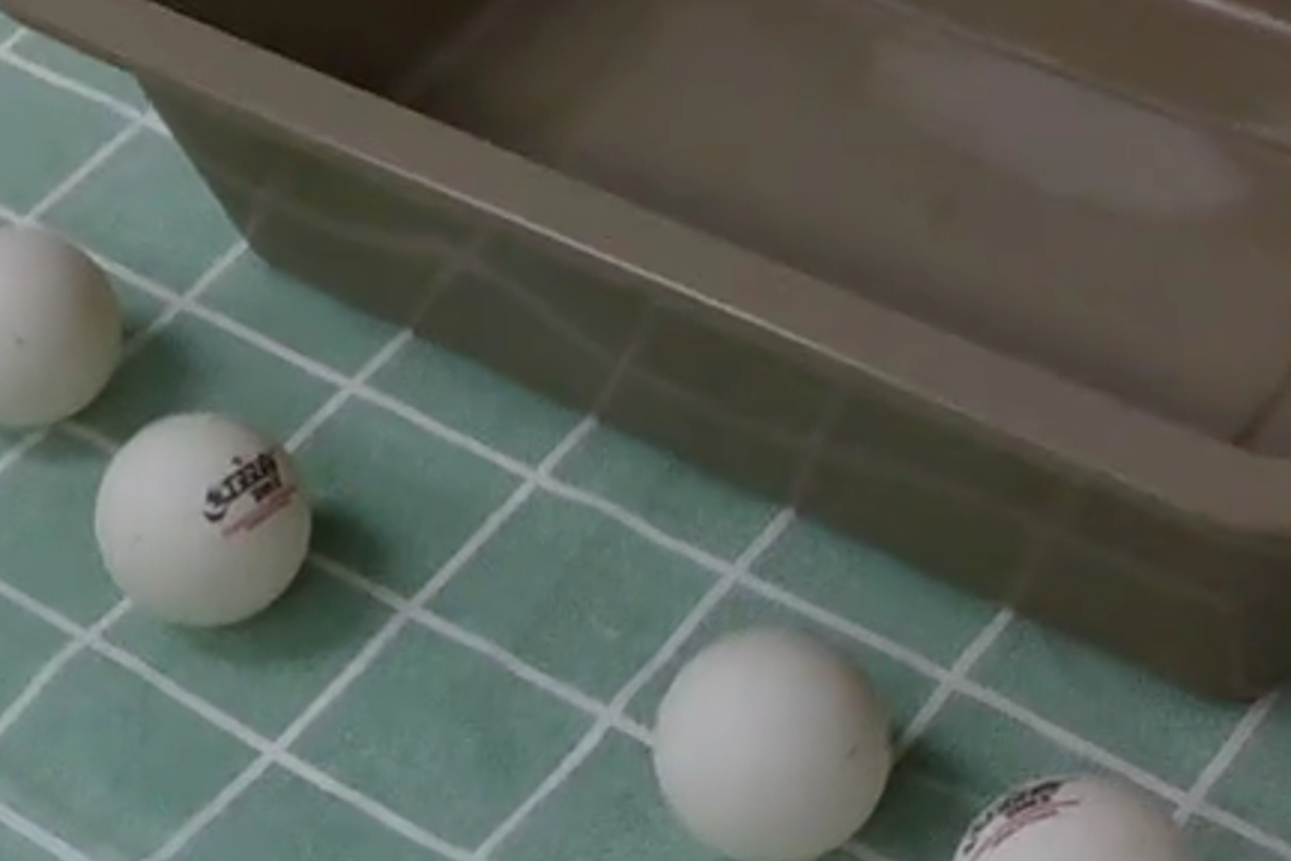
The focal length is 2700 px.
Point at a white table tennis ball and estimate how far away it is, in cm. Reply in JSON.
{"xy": [772, 745], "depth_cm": 38.9}
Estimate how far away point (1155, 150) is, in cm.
46.2
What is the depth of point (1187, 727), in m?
0.406
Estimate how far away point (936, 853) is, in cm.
40.1
